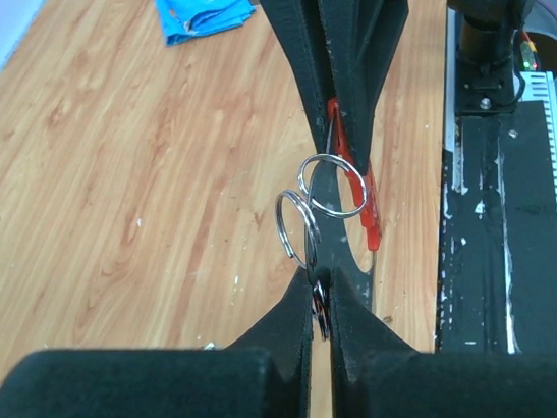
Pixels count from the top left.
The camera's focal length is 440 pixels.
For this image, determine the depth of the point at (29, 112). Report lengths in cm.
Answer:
Roughly 70.2 cm.
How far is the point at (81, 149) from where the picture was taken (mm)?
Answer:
Roughly 637 mm.
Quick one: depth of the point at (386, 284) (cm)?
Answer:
Roughly 44.0 cm.
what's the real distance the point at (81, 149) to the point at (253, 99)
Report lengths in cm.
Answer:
Roughly 24.7 cm.
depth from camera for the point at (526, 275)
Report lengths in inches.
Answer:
Roughly 16.0 in.
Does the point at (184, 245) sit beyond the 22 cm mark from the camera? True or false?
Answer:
True.
